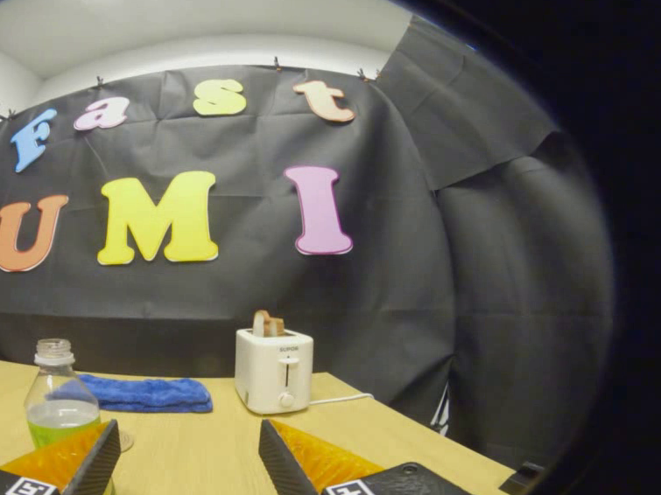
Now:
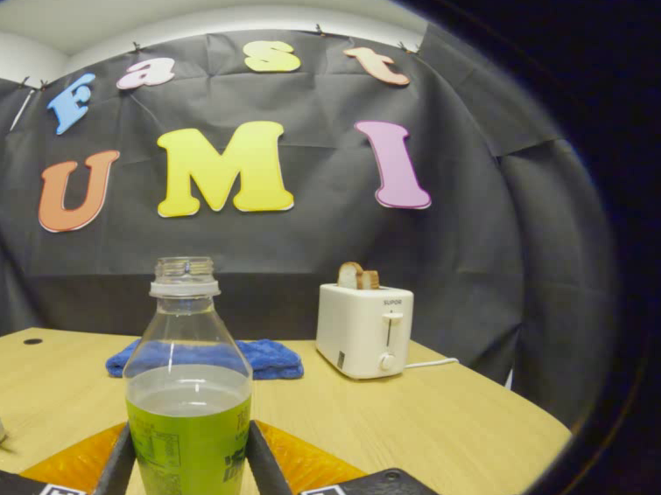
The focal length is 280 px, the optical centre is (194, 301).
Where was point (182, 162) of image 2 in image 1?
[121, 212]
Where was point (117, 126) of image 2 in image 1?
[69, 168]
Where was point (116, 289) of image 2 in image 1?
[58, 328]
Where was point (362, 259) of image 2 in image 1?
[278, 304]
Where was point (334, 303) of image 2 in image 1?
[243, 348]
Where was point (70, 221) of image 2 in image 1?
[21, 262]
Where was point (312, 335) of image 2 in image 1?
[231, 373]
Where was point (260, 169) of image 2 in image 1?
[190, 220]
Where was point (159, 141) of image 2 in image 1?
[103, 189]
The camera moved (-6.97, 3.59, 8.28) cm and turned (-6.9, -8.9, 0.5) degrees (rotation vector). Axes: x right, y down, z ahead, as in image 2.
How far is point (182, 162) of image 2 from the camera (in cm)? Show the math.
Match in image 1: (121, 212)
Lens distortion: too large to triangulate
Depth by eye ≈ 68.2 cm
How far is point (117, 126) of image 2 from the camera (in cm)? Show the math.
Match in image 1: (69, 168)
Lens distortion: too large to triangulate
Depth by eye ≈ 75.7 cm
